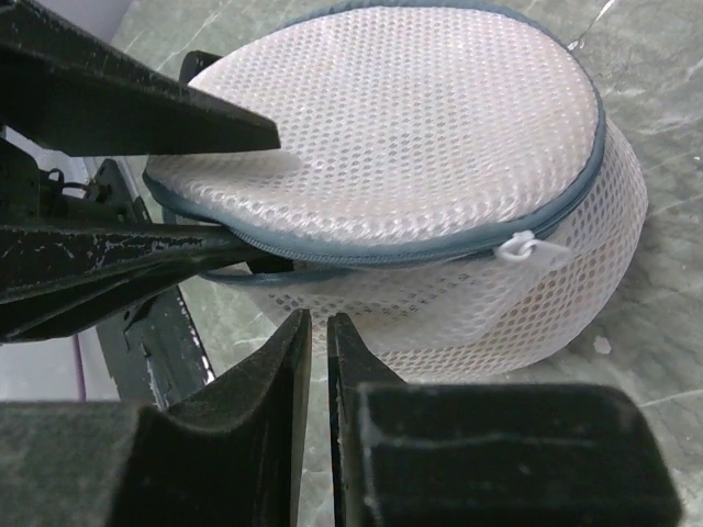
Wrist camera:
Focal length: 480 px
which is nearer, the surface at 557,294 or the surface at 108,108 Closer: the surface at 108,108
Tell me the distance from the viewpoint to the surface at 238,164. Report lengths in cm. I'd say 14.9 cm.
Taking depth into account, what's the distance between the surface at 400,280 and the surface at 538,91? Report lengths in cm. ~7.7 cm
